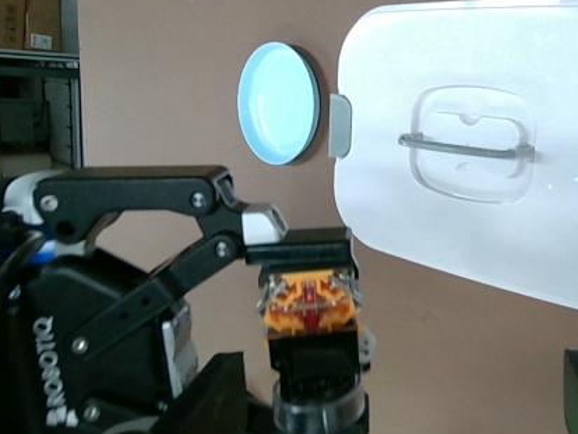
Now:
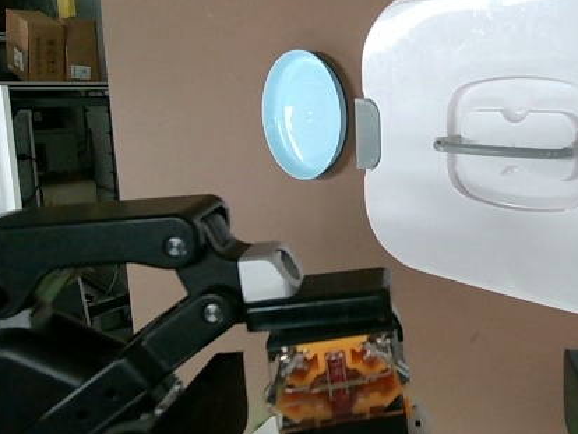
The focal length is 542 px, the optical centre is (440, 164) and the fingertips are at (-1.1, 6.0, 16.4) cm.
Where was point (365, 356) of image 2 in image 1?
[330, 286]
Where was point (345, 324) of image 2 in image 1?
[317, 262]
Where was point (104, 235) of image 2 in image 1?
[147, 188]
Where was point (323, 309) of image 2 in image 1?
[301, 251]
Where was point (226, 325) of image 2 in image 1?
[231, 259]
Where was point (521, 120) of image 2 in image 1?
[475, 124]
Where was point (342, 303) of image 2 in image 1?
[316, 248]
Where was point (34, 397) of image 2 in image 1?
[85, 304]
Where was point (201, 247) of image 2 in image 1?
[216, 202]
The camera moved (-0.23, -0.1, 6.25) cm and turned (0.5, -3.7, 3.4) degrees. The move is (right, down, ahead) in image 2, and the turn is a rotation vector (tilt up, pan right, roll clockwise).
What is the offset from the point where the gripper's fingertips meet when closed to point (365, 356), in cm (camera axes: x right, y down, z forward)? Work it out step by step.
In image 1: (330, 286)
Lens distortion: small
Corrected for the turn = (330, 286) rotated by (-0.5, 3.7, -3.4) degrees = (373, 295)
Shift in y = 295 - 356 = -61 px
Pixels from centre = 295 - 164 = 131 px
Depth = (focal length * move down - pixels from centre * move ahead) / shift = (542 * (-0.1) - 131 * 6.25) / (-61) = (-54.2 - 818.75) / (-61) = -872.95 / (-61) = 14.3 cm
Right of the camera = (x - centre x) * depth / focal length = (365 - 440) * 14.3 / 542 = -2.0 cm
Down from the camera = (y - centre y) * depth / focal length = (356 - 164) * 14.3 / 542 = 5.1 cm
From the fingertips = (right, down, depth) - fingertips = (-2.0, 5.1, 14.3) - (-1.1, 6.0, 16.4) = (-0.9, -0.9, -2.1) cm
Is that point where the fingertips would close? maybe
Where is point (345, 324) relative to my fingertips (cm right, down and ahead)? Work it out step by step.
In image 1: (317, 262)
Lens distortion: small
Corrected for the turn = (317, 262) rotated by (-0.5, 3.7, -3.4) degrees = (359, 272)
Shift in y = 272 - 324 = -52 px
Pixels from centre = 272 - 164 = 108 px
Depth = (focal length * move down - pixels from centre * move ahead) / shift = (542 * (-0.1) - 108 * 6.25) / (-52) = (-54.2 - 675) / (-52) = -729.2 / (-52) = 14.0 cm
Right of the camera = (x - centre x) * depth / focal length = (345 - 440) * 14.0 / 542 = -2.5 cm
Down from the camera = (y - centre y) * depth / focal length = (324 - 164) * 14.0 / 542 = 4.1 cm
From the fingertips = (right, down, depth) - fingertips = (-2.5, 4.1, 14.0) - (-1.1, 6.0, 16.4) = (-1.4, -1.9, -2.4) cm
Is that point where the fingertips would close? no
